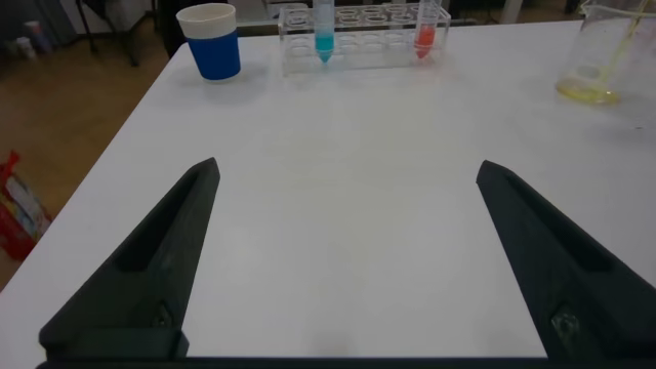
In this image, the depth of the point at (114,42) is roughly 2.651m.
Straight-line distance, the point at (244,270) to the point at (66,158): 1.754m.
Between the point at (402,55) and the point at (628,148), the one more in the foreground is the point at (628,148).
The actual distance between the point at (38,210) and the point at (114,42) is close to 2.069m.
The point at (244,270) and the point at (66,158) differ in depth, and the closer of them is the point at (244,270).
From where the picture was taken, the point at (21,78) is about 2.229m away.
